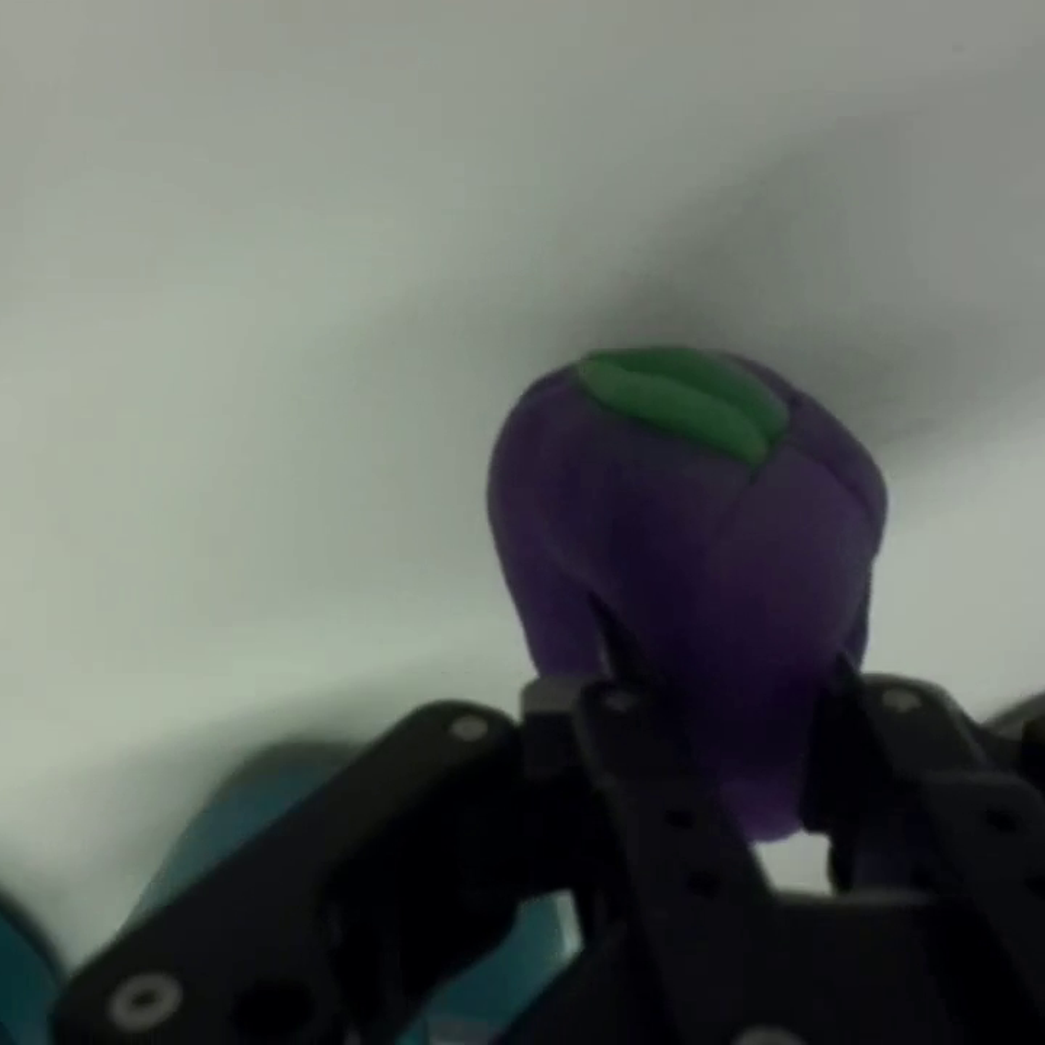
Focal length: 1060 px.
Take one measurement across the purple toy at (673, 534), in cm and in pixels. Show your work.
Physical span ≈ 6.1 cm
Opposite edges: (512, 410), (838, 661)
Apparent span = √((838 - 512)² + (661 - 410)²) = 411 px
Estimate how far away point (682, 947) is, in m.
0.08
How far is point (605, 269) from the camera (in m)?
0.21
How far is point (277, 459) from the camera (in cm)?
24.0
